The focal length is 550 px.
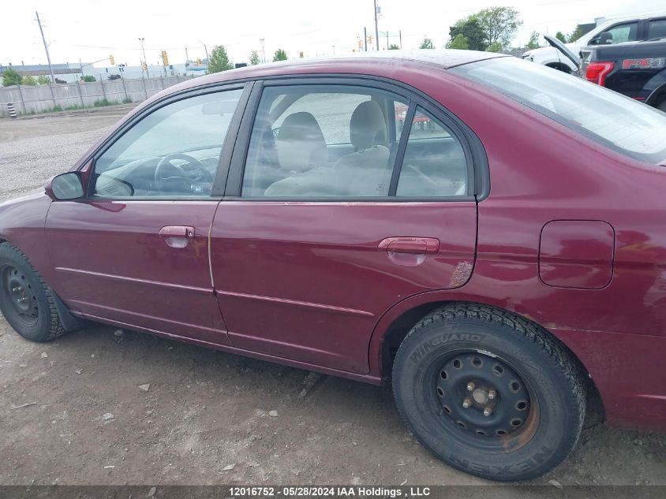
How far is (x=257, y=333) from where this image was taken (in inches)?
109

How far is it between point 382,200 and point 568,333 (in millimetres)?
870

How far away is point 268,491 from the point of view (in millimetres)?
2360

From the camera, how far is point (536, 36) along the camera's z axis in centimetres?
6548

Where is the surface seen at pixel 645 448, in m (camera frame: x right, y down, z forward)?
(1.35, 0.86, 2.40)

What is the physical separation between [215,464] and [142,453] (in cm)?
40

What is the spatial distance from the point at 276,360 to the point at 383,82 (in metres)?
1.45

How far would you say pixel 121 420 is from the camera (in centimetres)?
294

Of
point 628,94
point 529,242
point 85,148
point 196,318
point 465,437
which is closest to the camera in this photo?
point 529,242

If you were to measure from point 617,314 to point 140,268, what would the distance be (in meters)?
2.30

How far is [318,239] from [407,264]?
418 mm

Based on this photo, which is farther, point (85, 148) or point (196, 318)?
point (85, 148)

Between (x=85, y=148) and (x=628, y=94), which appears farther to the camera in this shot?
(x=85, y=148)

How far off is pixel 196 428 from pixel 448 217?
5.55ft

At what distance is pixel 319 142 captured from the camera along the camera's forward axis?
9.00ft

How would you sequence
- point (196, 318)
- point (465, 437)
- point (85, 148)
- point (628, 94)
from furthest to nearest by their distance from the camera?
1. point (85, 148)
2. point (628, 94)
3. point (196, 318)
4. point (465, 437)

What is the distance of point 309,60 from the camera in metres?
2.79

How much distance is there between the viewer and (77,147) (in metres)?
15.9

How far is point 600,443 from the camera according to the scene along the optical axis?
8.05ft

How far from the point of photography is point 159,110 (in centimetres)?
309

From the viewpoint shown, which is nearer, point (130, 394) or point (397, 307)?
point (397, 307)

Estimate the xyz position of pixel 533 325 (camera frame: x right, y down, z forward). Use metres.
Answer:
(0.75, 0.29, 2.08)

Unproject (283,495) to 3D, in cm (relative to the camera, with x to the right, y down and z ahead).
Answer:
(-21, 104, 233)
